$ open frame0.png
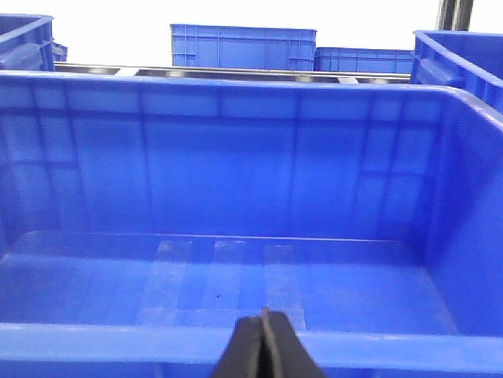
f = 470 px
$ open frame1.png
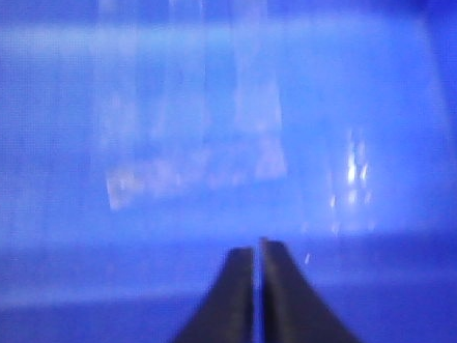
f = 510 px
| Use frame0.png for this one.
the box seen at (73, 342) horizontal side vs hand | left |
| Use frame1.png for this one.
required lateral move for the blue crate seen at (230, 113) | left |
